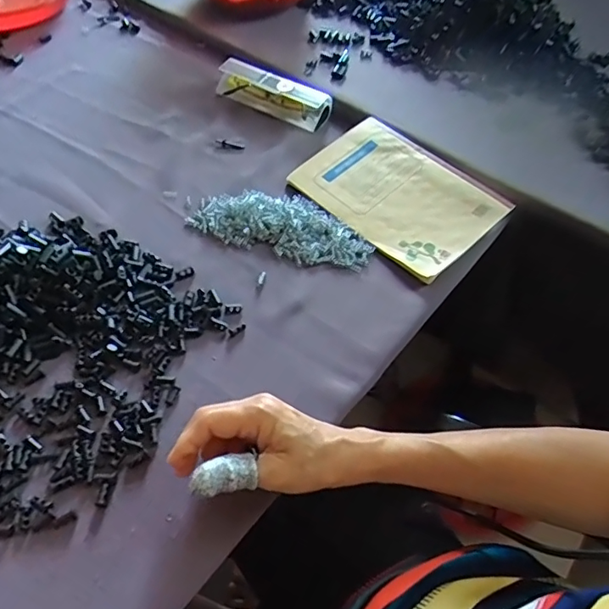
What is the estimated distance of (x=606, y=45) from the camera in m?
0.835

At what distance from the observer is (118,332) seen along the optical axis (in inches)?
18.14

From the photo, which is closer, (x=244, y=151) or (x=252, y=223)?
(x=252, y=223)

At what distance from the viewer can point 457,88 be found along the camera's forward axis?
749 mm

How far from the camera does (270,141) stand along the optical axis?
660 millimetres

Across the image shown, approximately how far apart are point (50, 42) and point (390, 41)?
50.5 cm

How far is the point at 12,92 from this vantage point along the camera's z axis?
0.708 meters

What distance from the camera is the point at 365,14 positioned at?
0.833 m

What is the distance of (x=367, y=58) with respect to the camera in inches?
30.34

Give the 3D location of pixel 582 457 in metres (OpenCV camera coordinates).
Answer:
(0.198, 0.109, 0.372)

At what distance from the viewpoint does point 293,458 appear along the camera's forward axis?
1.130ft

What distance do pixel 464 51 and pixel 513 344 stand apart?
1.393ft

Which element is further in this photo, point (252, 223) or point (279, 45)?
point (279, 45)

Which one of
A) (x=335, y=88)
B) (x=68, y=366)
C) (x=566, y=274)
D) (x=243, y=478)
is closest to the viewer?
(x=243, y=478)

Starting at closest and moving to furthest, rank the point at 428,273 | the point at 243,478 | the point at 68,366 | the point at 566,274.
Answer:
the point at 243,478, the point at 68,366, the point at 428,273, the point at 566,274

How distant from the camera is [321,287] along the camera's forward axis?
0.513 m

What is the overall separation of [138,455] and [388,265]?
298 mm

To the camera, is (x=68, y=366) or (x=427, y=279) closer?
(x=68, y=366)

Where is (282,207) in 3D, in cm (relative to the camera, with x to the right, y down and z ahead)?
(-2.3, -10.4, 56.3)

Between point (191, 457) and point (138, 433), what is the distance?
7.1cm

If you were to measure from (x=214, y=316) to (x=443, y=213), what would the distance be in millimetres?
277

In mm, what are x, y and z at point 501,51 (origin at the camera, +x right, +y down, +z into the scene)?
(289, -371, 780)

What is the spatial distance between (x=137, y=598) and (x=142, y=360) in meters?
0.185
